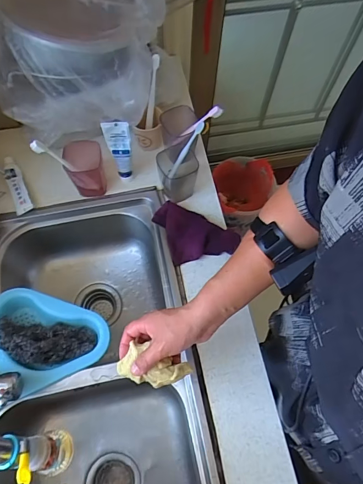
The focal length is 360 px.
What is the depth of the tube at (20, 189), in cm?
78.0
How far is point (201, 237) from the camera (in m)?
0.71
